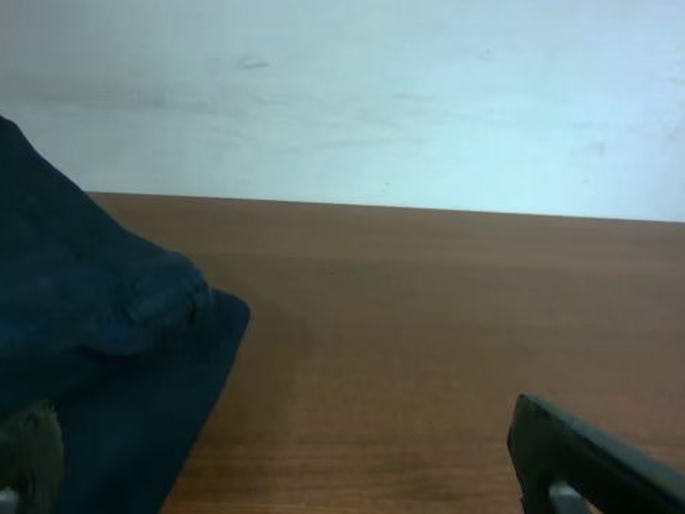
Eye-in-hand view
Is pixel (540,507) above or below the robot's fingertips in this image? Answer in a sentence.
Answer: In the image, pixel (540,507) is below the robot's fingertips.
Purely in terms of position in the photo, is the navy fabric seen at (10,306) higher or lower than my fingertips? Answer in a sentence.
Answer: The navy fabric seen at (10,306) is higher in the photo.
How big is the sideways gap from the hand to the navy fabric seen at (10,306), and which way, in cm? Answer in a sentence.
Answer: The lateral move that lines the hand up with the navy fabric seen at (10,306) is 11.3 cm left.
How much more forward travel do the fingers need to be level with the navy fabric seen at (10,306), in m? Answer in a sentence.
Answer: For the fingertips to be even with the navy fabric seen at (10,306), the arm must advance 0.089 m.
